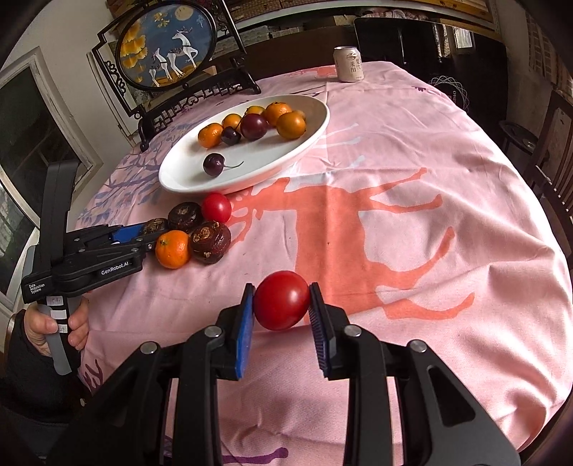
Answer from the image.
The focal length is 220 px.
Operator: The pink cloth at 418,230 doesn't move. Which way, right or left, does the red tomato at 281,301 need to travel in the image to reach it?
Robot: right
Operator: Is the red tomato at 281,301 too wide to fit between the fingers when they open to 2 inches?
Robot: no
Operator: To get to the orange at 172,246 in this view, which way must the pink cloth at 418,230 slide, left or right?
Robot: left
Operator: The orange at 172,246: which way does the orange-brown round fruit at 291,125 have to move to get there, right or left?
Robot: left
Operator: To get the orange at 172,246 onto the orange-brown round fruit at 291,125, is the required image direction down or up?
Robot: up
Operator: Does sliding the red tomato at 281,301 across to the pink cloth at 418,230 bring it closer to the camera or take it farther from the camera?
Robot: farther
